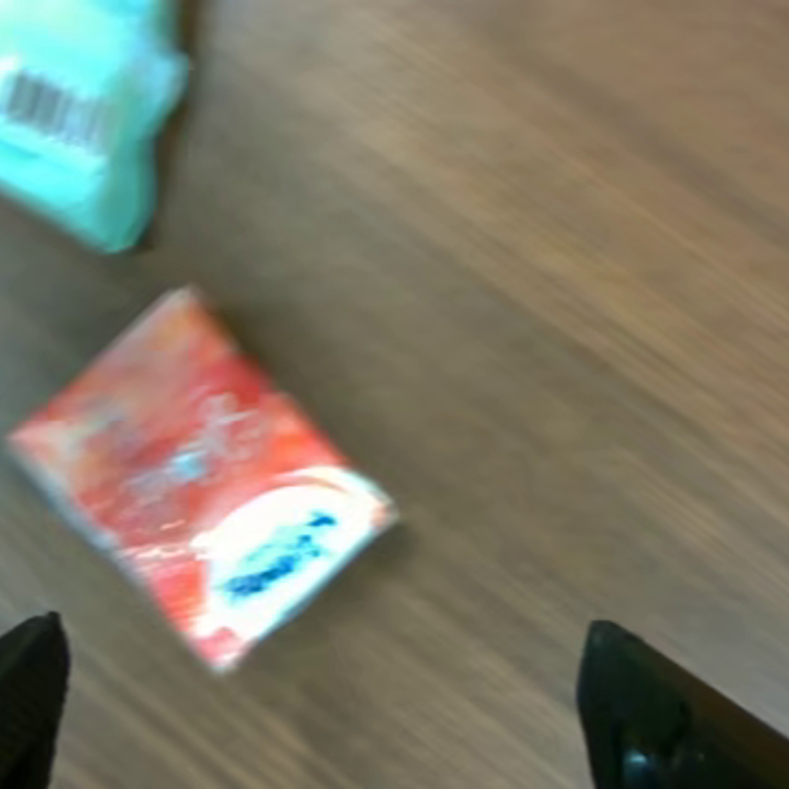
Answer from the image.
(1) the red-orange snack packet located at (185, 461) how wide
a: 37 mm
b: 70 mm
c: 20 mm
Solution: b: 70 mm
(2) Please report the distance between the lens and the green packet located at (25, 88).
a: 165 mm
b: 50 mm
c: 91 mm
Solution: a: 165 mm
